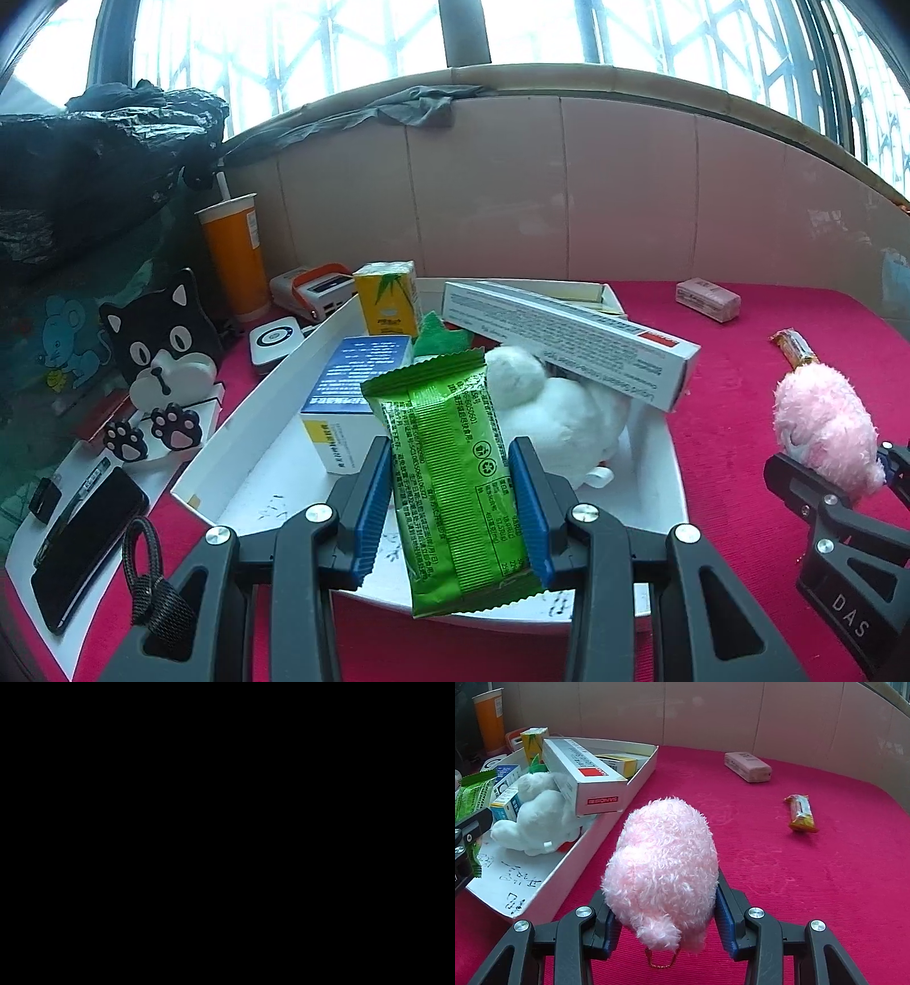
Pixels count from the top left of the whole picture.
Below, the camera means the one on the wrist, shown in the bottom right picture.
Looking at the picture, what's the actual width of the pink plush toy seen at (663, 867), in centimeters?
4.6 cm
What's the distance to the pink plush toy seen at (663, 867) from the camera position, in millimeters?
74 mm
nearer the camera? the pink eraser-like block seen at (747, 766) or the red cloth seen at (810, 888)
the red cloth
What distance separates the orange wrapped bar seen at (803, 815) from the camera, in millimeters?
219 mm
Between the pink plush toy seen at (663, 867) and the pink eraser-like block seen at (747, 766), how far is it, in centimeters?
28.1 cm
